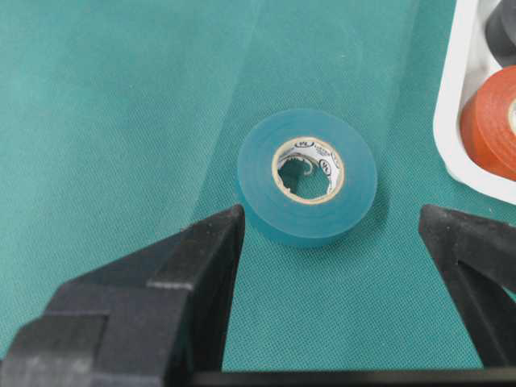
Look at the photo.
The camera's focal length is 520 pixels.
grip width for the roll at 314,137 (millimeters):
71
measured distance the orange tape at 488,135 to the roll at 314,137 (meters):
0.093
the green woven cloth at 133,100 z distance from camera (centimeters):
28.4
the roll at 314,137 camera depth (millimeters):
269
